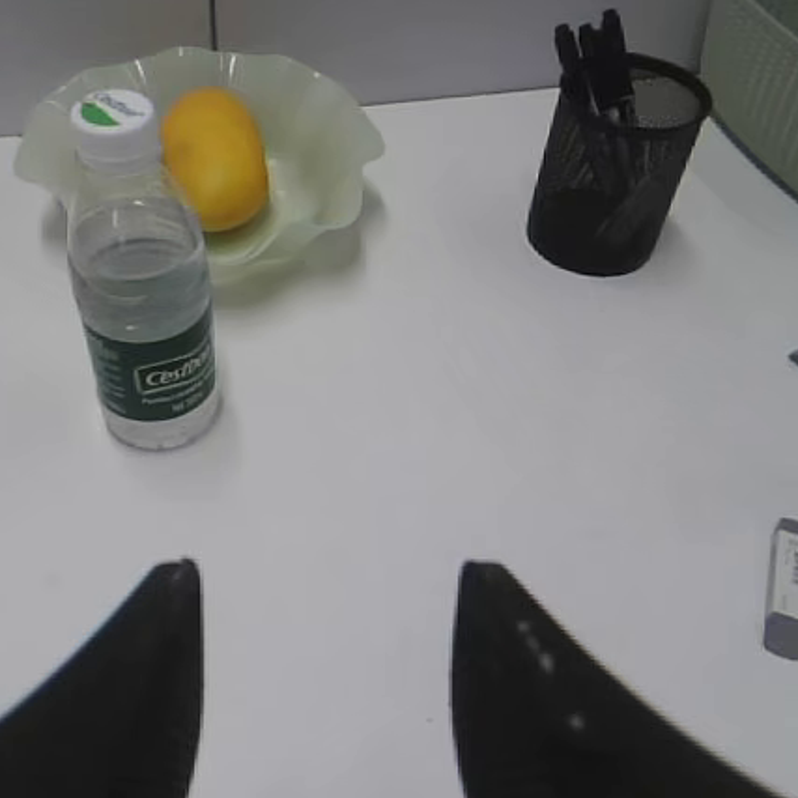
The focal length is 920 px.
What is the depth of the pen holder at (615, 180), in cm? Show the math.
Physical size ≈ 12.0 cm
Edge pixels: (565, 268), (652, 58)
Size in pixels = √((652 − 565)² + (268 − 58)²) = 227 px
Depth = focal length × physical size ÷ size in pixels = 920 × 12.0 ÷ 227 = 48.6 cm
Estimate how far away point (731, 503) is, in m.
0.407
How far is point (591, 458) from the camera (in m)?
0.423
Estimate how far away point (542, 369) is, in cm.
46.6
